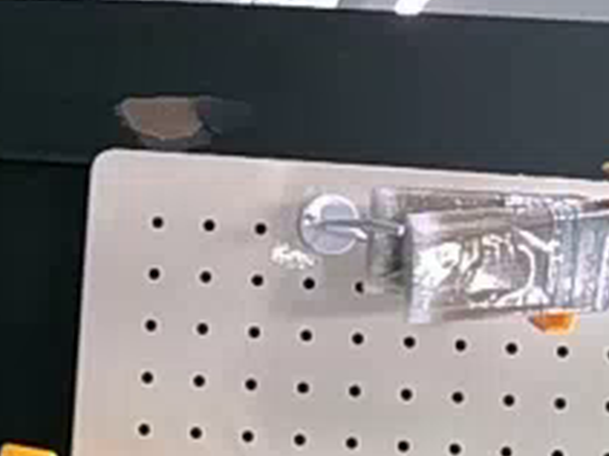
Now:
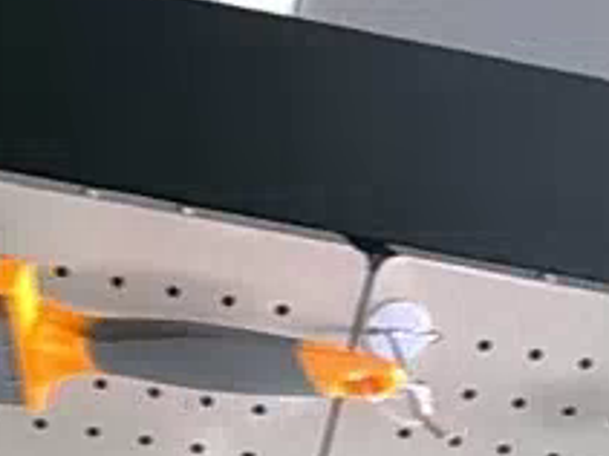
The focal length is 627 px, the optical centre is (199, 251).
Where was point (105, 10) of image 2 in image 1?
[499, 35]
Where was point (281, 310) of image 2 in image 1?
out of view
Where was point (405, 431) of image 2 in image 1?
out of view
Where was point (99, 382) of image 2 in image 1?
[562, 350]
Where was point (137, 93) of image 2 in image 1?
[533, 98]
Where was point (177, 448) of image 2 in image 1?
out of view
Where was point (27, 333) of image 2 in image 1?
out of view
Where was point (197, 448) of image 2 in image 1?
out of view
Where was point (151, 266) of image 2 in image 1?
hidden
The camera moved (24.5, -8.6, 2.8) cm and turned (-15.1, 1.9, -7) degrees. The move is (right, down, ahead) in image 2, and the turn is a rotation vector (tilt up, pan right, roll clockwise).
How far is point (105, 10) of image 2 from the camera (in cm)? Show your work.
Match in image 1: (499, 35)
Lens distortion: small
Without the rotation = (499, 35) rotated by (15.1, -1.9, 7) degrees = (548, -123)
Parallax in x = 548 − 105 = 443 px
Pixels from centre = 548 − 199 = 349 px
Depth = (focal length × move right − pixels from centre × move ahead) / parallax = (627 × 24.5 − 349 × 2.8) / 443 = (15361.5 − 977.2) / 443 = 14384.3 / 443 = 32.5 cm
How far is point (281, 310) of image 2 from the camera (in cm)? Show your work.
Match in image 1: out of view, so can't triangulate
Depth by eye ≈ 33.3 cm
